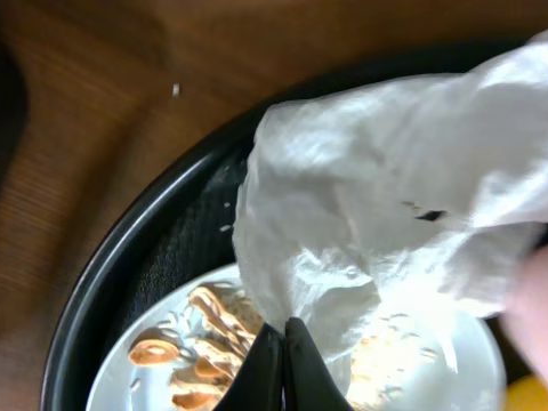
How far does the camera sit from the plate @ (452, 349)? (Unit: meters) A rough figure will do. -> The plate @ (452, 349) sits about 0.17 meters away.
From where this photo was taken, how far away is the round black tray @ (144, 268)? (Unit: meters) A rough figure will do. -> The round black tray @ (144, 268) sits about 0.15 meters away.
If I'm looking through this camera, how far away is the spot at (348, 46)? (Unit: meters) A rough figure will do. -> Approximately 0.14 meters.
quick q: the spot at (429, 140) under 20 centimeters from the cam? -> yep
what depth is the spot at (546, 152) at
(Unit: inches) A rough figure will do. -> Close to 4 inches.
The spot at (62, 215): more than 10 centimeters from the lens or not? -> yep
